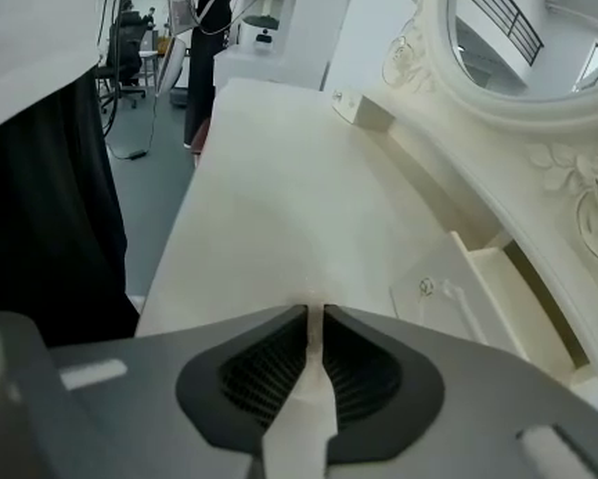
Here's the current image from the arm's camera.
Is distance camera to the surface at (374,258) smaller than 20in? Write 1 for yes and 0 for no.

1

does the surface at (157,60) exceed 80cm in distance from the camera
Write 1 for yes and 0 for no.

1

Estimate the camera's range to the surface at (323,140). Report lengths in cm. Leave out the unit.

34.6

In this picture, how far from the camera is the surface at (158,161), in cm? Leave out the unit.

128.3

